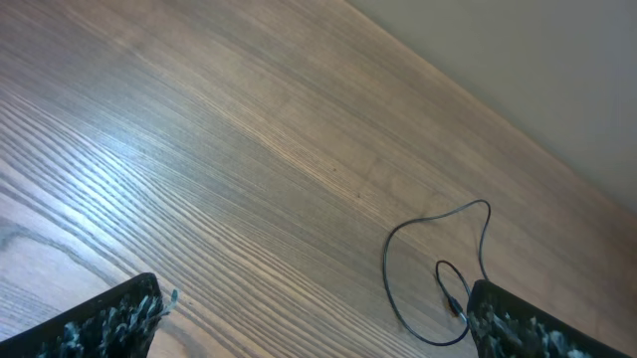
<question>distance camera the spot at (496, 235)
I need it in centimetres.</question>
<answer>Roughly 54.3cm from the viewpoint.</answer>
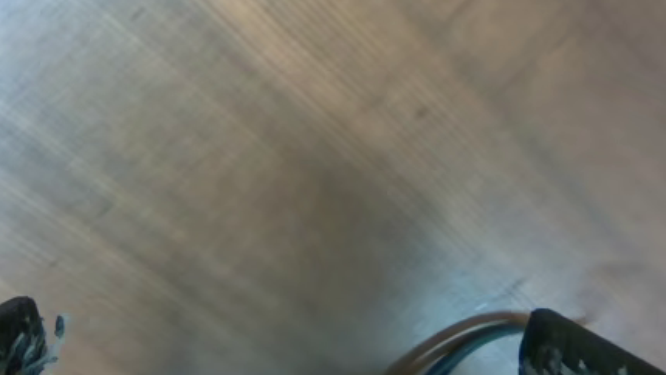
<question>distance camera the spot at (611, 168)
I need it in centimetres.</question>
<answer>Roughly 22.5cm from the viewpoint.</answer>
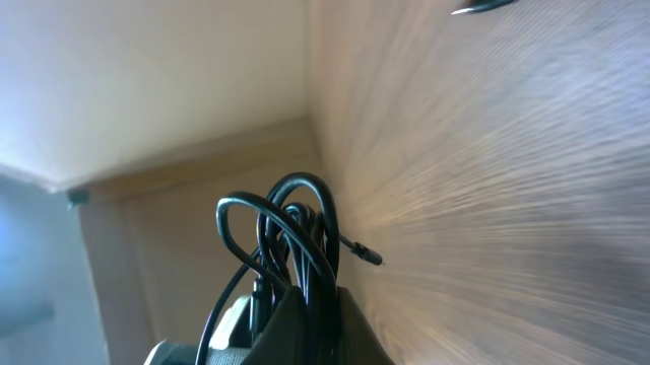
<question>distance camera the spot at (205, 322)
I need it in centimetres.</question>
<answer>Roughly 94.0cm from the viewpoint.</answer>
